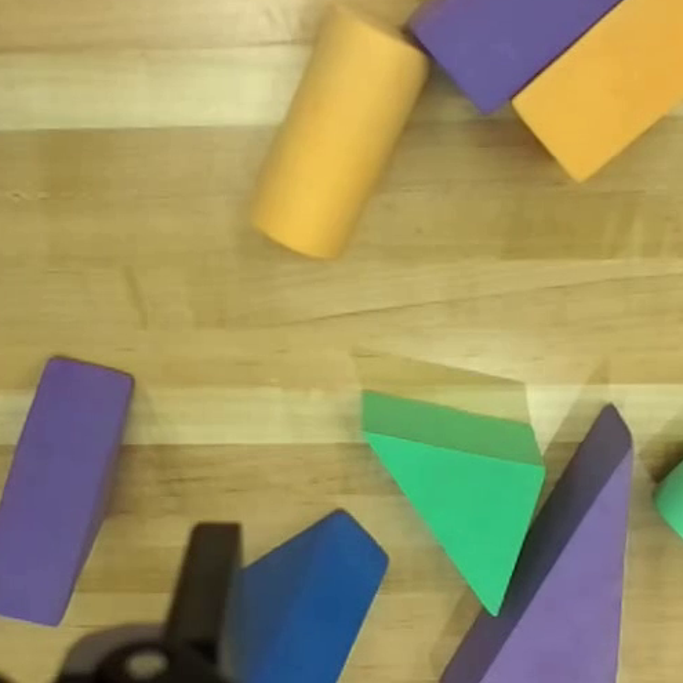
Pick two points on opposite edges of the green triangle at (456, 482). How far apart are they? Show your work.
Actual size ≈ 5.9 cm
Opposite edges: (416, 511), (531, 429)
Size in pixels = √((531 - 416)² + (511 - 429)²) = 141 px
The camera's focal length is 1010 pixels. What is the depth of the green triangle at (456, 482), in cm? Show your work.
Depth = focal length × actual size / size in pixels = 1010 × 5.9 / 141 = 42.3 cm
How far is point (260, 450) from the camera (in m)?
0.433
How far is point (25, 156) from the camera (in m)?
0.375
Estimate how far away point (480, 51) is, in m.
0.320
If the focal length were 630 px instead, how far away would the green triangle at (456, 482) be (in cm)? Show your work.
Depth = focal length × actual size / size in pixels = 630 × 5.9 / 141 = 26.4 cm
